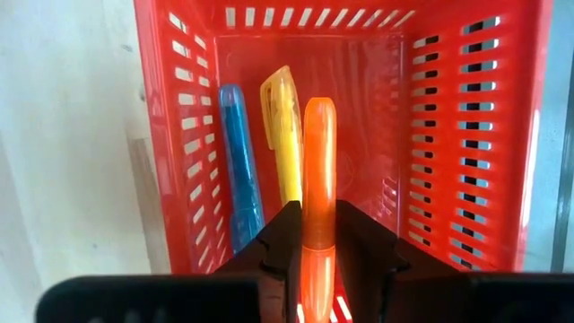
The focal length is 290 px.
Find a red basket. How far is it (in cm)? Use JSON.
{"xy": [448, 161], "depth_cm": 12.6}
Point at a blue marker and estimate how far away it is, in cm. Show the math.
Pixel: (239, 166)
Edges: (228, 169), (255, 167)
Span in pixels = √((255 - 228)² + (169 - 167)²) = 27 px
Real span ≈ 1.1 cm
Depth = focal length × real span / span in pixels = 290 × 1.1 / 27 = 11.8 cm
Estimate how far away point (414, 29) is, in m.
0.127
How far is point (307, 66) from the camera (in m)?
0.130
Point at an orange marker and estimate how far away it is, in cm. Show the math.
Pixel: (319, 170)
Edges: (303, 210), (334, 210)
Span in pixels = 334 - 303 = 31 px
Real span ≈ 1.0 cm
Depth = focal length × real span / span in pixels = 290 × 1.0 / 31 = 9.4 cm
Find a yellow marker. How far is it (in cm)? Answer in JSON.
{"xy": [282, 135], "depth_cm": 11.7}
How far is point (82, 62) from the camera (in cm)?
11.5
